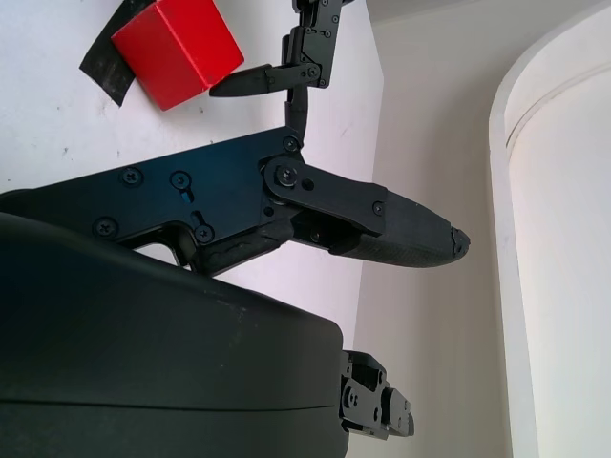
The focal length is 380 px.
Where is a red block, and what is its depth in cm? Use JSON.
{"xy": [179, 48], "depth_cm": 20.3}
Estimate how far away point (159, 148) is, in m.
0.250
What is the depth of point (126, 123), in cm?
22.5
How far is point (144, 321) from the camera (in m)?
0.057
